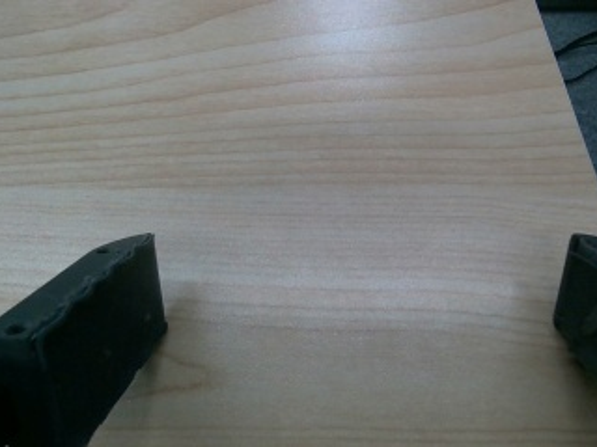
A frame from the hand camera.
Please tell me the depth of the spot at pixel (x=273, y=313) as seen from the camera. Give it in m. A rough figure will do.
Approximately 0.10m
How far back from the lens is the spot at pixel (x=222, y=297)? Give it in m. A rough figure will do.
Approximately 0.10m
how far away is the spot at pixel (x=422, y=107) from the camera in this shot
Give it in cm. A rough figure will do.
Approximately 12cm
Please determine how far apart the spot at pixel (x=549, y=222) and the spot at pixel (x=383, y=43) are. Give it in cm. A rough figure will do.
Approximately 8cm
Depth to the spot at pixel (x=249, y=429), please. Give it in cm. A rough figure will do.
Approximately 9cm
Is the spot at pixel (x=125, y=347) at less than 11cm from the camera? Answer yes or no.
Yes
